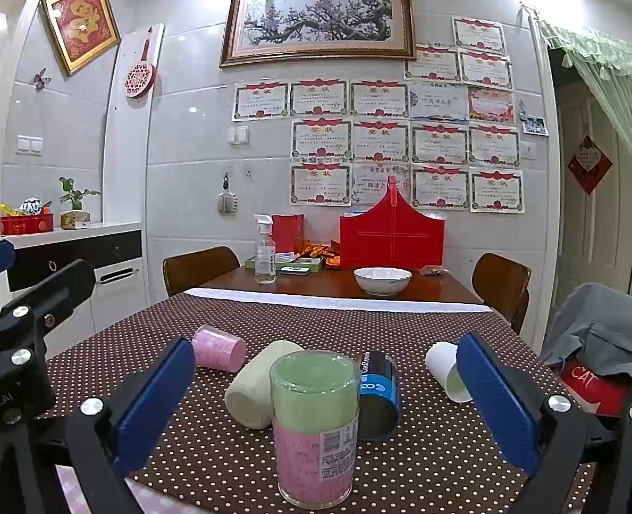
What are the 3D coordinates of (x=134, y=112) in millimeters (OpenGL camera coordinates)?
(-1051, 816, -1540)

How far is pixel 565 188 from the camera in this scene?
196.5cm

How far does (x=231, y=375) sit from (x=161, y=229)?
1.40 m

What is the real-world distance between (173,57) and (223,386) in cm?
181.7

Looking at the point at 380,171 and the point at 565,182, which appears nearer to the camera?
the point at 380,171

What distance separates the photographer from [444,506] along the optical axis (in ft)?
0.69

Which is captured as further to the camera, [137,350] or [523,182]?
[523,182]

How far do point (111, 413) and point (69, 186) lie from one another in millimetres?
1680

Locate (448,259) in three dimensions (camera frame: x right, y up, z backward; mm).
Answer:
(610, -16, -1425)

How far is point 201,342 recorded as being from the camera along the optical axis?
45.6cm

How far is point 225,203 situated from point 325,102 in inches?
26.88

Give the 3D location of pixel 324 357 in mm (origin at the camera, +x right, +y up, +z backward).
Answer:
(6, -78, -245)

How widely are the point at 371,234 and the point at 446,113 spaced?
27.38 inches

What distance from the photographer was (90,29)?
1.20m

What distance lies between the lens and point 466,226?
4.559 feet

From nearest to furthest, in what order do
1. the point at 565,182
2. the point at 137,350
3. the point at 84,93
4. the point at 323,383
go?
the point at 323,383 < the point at 137,350 < the point at 84,93 < the point at 565,182

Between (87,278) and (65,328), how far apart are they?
4.540 ft

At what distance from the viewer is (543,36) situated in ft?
3.74

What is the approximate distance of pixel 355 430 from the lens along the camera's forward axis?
8.89 inches

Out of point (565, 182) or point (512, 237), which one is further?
point (565, 182)

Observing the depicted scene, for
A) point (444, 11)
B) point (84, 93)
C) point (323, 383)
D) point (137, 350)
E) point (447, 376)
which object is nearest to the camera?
point (323, 383)

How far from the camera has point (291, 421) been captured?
210 millimetres

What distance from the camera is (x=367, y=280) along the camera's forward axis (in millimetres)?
901
